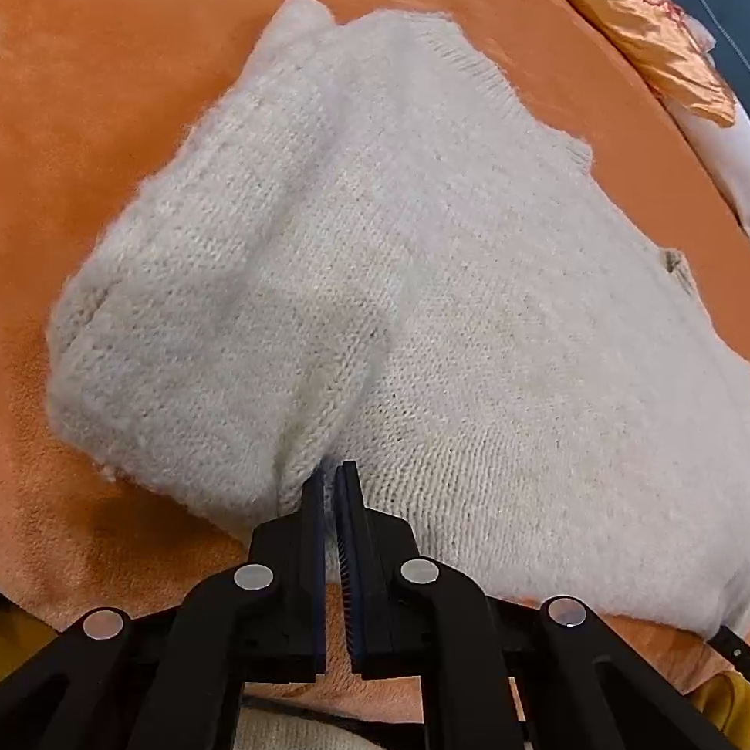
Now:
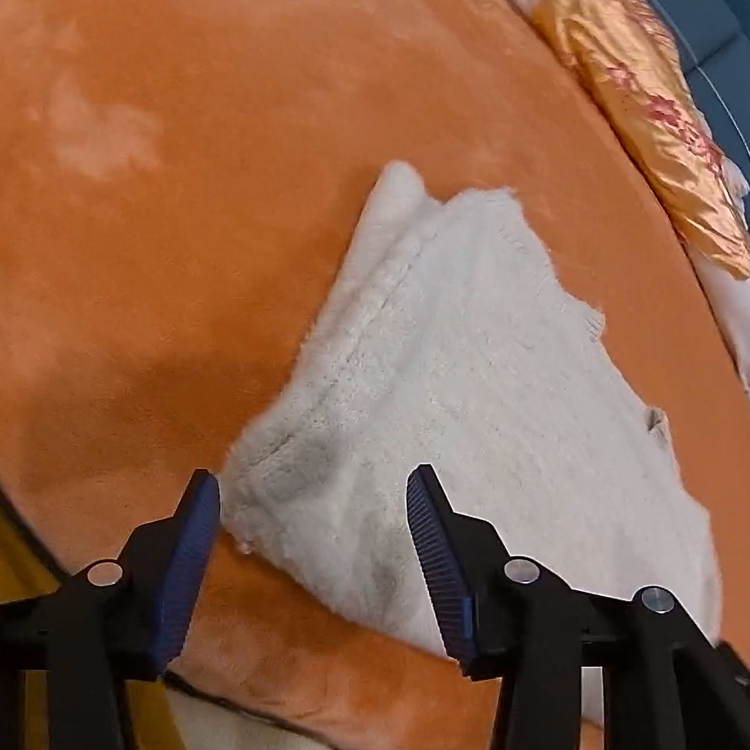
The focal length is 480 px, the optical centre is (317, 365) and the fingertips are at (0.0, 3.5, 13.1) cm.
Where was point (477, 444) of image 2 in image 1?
[439, 289]
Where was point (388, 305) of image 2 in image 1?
[264, 105]
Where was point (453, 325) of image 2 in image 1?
[383, 139]
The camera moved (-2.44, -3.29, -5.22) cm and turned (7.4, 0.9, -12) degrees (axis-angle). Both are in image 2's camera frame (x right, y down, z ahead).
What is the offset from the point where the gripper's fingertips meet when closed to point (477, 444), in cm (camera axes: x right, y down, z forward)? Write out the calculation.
Match in image 1: (439, 289)
Lens distortion: too large to triangulate
Depth by eye ≈ 20.5 cm
Right of the camera ≈ 7.2 cm
Down from the camera ≈ 3.5 cm
From the fingertips = (right, down, depth) − fingertips = (7.2, 3.5, 20.5) − (0.0, 3.5, 13.1) = (7.2, 0.0, 7.4) cm
Between the fingers? no
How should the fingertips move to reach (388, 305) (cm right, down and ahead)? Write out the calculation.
Match in image 1: (264, 105)
Lens distortion: too large to triangulate
Depth by eye ≈ 18.0 cm
Right of the camera = (x − centre x) × depth / focal length = (388 − 317) × 18.0 / 480 = 2.7 cm
Down from the camera = (y − centre y) × depth / focal length = (305 − 365) × 18.0 / 480 = -2.2 cm
From the fingertips = (right, down, depth) − fingertips = (2.7, -2.2, 18.0) − (0.0, 3.5, 13.1) = (2.7, -5.7, 4.9) cm
Between the fingers? no
